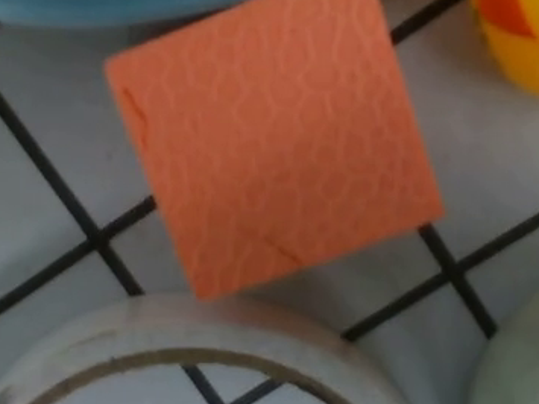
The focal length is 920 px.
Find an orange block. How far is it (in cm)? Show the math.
Pixel: (277, 122)
Opposite edges: (149, 182), (404, 84)
Span in the image = √((404 − 149)² + (182 − 84)²) = 273 px
Physical span ≈ 4.1 cm
Distance = focal length × physical span / span in the image = 920 × 4.1 / 273 = 13.8 cm
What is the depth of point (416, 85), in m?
0.183
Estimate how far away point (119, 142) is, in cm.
18.4
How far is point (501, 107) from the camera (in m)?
0.182
